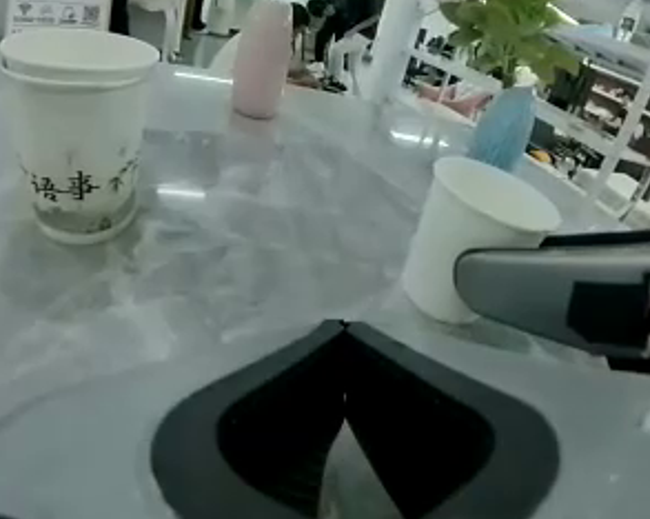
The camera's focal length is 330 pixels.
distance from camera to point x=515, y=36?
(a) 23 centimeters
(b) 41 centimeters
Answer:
a
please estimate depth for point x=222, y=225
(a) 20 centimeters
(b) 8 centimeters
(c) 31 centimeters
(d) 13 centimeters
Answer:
a
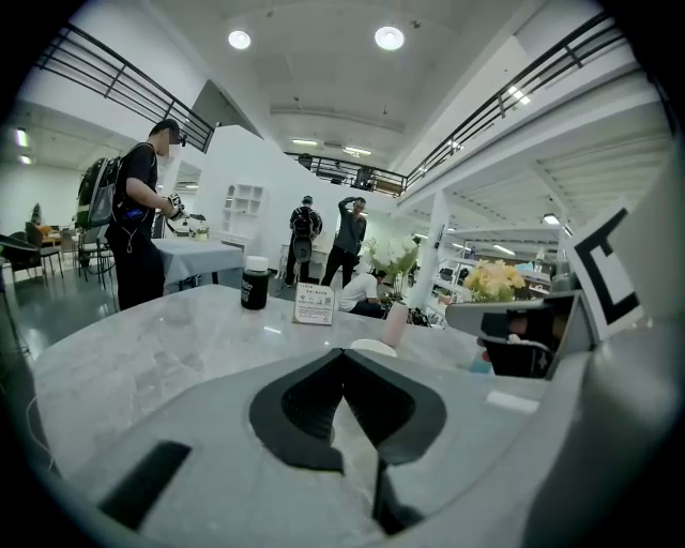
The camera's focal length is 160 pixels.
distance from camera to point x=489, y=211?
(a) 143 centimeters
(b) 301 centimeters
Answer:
b
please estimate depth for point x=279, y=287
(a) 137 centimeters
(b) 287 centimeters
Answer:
b
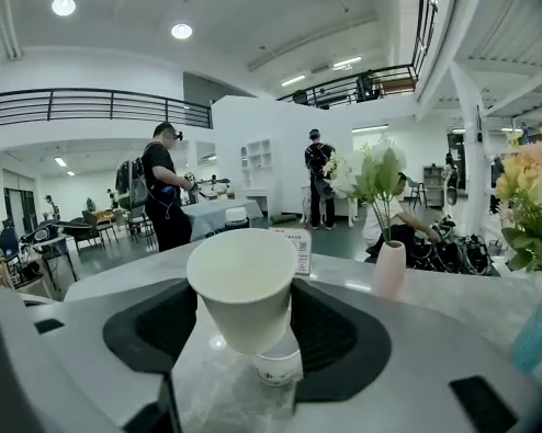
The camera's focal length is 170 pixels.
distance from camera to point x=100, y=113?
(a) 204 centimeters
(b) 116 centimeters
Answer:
a
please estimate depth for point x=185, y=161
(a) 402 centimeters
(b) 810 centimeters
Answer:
a
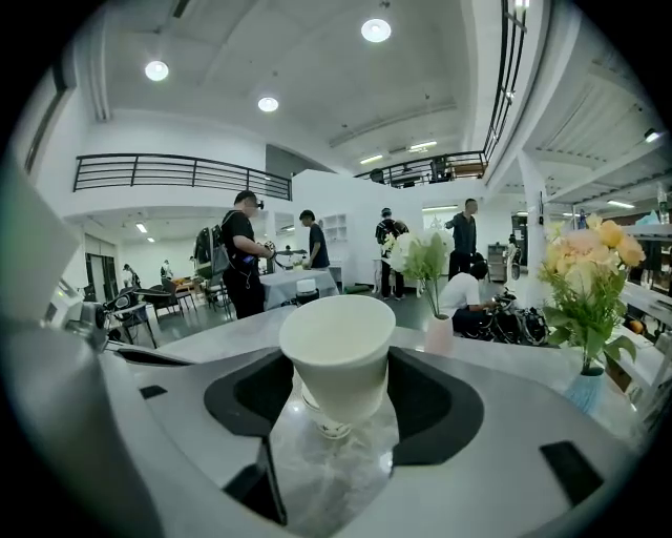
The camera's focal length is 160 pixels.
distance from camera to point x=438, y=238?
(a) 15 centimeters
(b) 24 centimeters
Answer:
b
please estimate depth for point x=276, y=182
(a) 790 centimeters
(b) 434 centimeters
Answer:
b
